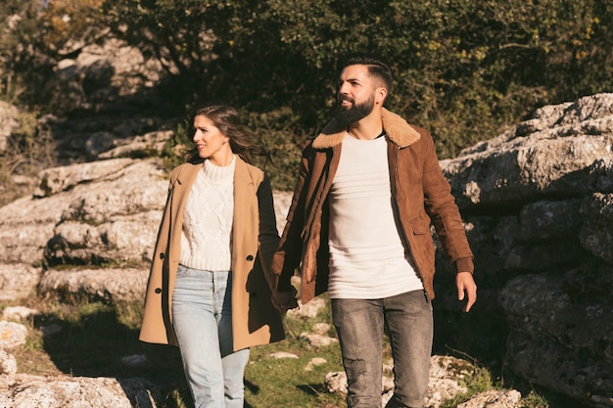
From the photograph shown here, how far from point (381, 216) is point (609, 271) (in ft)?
8.43

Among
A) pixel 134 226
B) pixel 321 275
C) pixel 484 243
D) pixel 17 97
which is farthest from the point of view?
pixel 17 97

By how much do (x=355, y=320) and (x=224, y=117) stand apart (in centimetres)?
186

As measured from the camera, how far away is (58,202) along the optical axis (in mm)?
12219

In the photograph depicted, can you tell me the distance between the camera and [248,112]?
14.1 meters

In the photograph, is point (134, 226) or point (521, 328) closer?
point (521, 328)

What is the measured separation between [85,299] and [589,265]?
686 cm

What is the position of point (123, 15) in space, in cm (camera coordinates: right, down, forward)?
(-394, -408, 1493)

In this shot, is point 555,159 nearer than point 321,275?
No

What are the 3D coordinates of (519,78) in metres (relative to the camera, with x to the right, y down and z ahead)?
(4.11, -2.42, 13.33)

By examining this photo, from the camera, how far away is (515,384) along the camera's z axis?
19.4 ft

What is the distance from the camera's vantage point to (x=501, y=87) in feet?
44.3

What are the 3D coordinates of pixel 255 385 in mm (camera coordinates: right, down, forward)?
(-495, 1753, 6656)

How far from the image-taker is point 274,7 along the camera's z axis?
11922 mm

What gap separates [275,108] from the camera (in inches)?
552

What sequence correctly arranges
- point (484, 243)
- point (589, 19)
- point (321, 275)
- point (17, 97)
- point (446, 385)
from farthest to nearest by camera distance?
point (17, 97) > point (589, 19) > point (484, 243) > point (446, 385) > point (321, 275)

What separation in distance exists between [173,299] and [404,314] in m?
1.59

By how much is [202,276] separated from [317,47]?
8.24 m

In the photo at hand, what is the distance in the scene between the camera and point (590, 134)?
254 inches

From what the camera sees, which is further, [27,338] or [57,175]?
[57,175]

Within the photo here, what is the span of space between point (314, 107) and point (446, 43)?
2852 mm

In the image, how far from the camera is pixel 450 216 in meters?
4.23

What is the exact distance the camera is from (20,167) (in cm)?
1842
